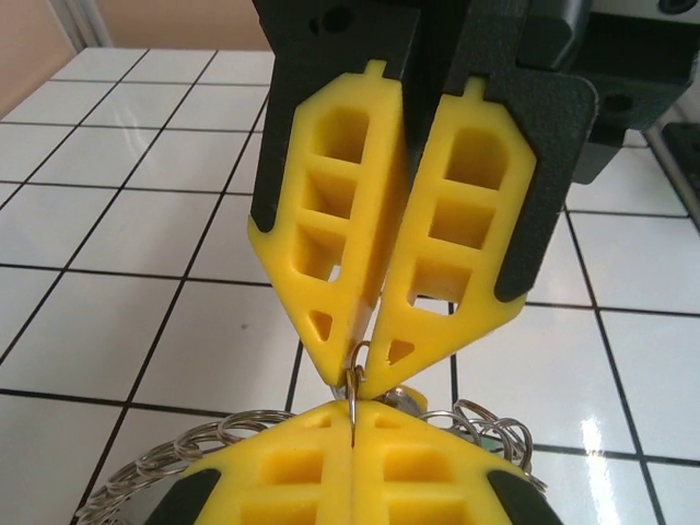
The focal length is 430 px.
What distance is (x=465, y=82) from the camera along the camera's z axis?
7.7cm

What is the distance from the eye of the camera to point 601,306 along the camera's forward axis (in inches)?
11.85

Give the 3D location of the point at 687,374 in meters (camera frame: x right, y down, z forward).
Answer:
(0.211, 0.068, 0.266)

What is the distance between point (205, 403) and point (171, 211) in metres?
0.19

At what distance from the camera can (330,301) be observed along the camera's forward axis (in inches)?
3.47

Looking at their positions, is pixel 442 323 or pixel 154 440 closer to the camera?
pixel 442 323

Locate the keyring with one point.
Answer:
[487, 421]

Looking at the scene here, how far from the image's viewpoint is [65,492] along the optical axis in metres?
0.23

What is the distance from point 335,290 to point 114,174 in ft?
1.34

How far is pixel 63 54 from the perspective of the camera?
616 millimetres

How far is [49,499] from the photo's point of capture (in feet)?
0.76

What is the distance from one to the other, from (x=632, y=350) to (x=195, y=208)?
13.87 inches

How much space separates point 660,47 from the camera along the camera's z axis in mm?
92

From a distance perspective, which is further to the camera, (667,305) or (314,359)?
(667,305)

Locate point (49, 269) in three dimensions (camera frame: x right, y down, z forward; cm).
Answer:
(-23.7, 0.4, 34.1)

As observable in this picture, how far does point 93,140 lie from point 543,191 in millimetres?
503

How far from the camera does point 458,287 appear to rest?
0.292ft

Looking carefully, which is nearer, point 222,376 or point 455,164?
point 455,164
